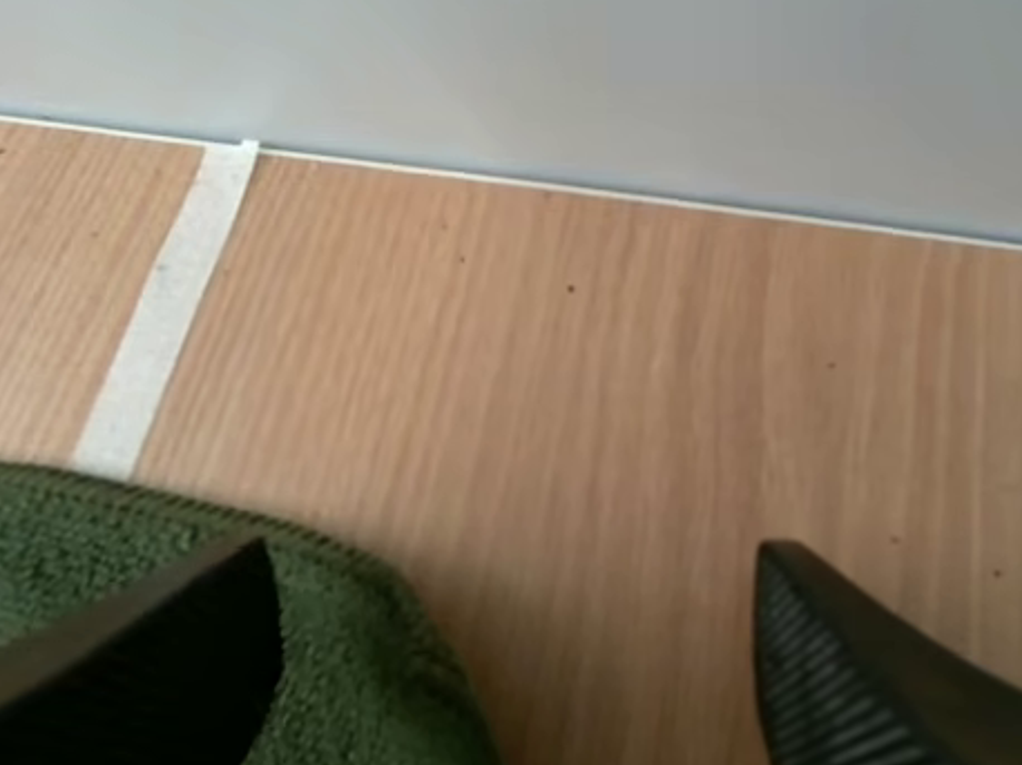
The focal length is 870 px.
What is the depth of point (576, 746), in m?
0.124
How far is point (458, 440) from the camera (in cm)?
14.2
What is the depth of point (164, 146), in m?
0.170
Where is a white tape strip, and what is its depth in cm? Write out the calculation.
Position in the image: (161, 315)
Opposite edges: (98, 473), (233, 145)
Size in the image = sqrt((233 - 98)^2 + (473 - 145)^2) = 355 px
Real size: about 6.6 cm
Depth = focal length * real size / size in the image = 870 * 6.6 / 355 = 16.2 cm
